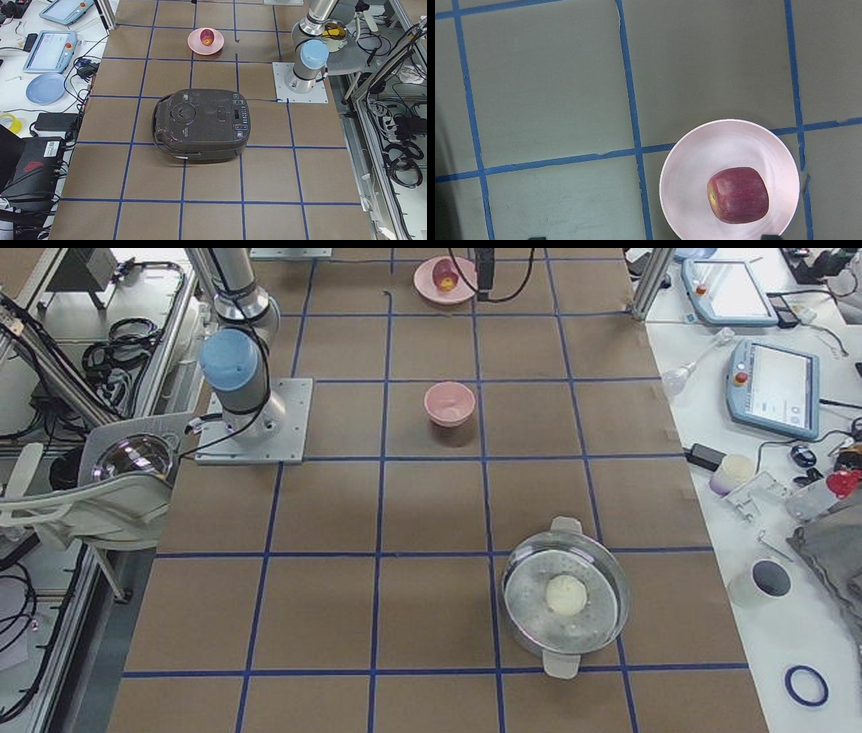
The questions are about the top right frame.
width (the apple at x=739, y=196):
7.7 centimetres.
